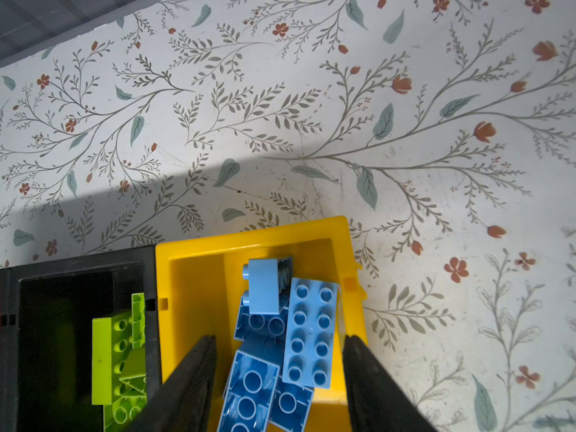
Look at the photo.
If a robot that mixes up left and right were told to grab the one on the right in this view, which of the blue brick located at [313, 294] or the green brick located at [111, 329] would it grab? Answer: the green brick
Turn this picture upside down. Is the blue brick located at [313, 294] then on the right or left of the green brick located at [111, 329]? Answer: left
